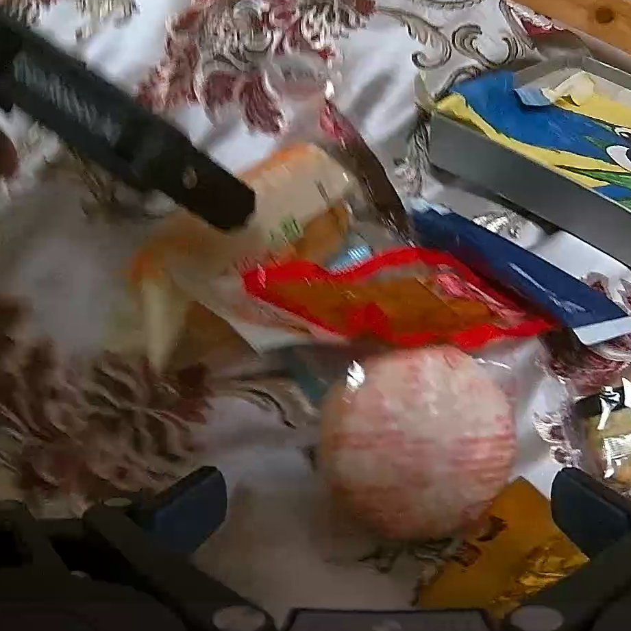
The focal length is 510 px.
[request] If the photo were mistakenly rotated 180 degrees and then flipped left-to-right, which side of centre would the round pink-wrapped cake be on, right or left?
[reply] right
[request] Would the yellow packet at (514, 551) have to move rightward in the image to sit directly above or below the round pink-wrapped cake?
[reply] no
[request] For a loop over y counting down from height-1 in top-left-origin pixel coordinates, which is reached first, the yellow packet at (514, 551) or the round pink-wrapped cake?
[reply] the yellow packet
[request] If a pan meant to centre the yellow packet at (514, 551) went the wrong way, which edge of the view would the yellow packet at (514, 551) drift toward, left or right?
[reply] right
